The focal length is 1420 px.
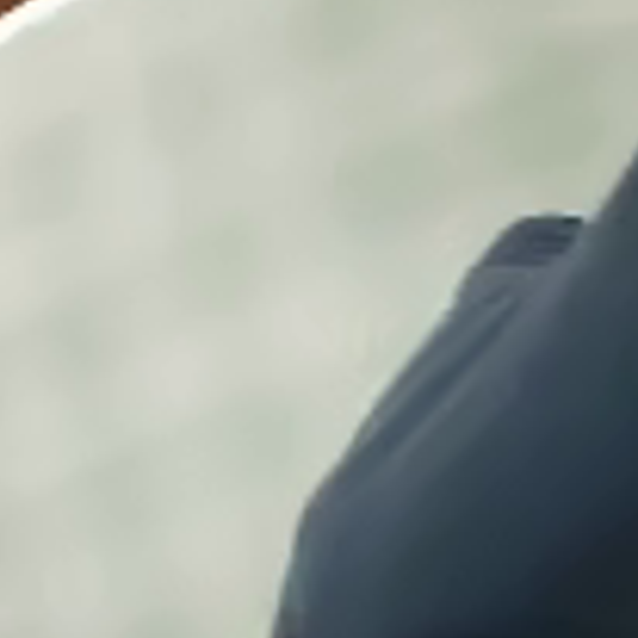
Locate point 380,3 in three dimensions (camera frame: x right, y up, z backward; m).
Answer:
(0.026, 0.132, -0.600)

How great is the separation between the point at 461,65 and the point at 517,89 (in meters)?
0.027

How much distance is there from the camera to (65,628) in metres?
0.666

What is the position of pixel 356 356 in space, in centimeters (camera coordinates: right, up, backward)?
(1.6, -1.6, -59.8)

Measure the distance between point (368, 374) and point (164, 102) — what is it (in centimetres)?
16.2

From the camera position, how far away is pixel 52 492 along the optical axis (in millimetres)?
670

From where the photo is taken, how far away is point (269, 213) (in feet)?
2.035

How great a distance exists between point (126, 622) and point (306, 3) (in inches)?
11.40

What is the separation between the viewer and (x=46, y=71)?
26.97 inches

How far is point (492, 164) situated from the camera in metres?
0.571

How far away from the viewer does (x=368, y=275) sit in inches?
23.42

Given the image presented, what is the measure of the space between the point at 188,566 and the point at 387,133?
0.694ft

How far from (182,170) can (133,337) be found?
80 mm

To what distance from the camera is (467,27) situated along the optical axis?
0.579m

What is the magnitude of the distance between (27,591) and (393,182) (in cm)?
26.7

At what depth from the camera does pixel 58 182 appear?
67.6 cm

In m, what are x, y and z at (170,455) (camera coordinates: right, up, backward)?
(-0.067, -0.062, -0.639)

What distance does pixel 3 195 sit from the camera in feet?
2.272
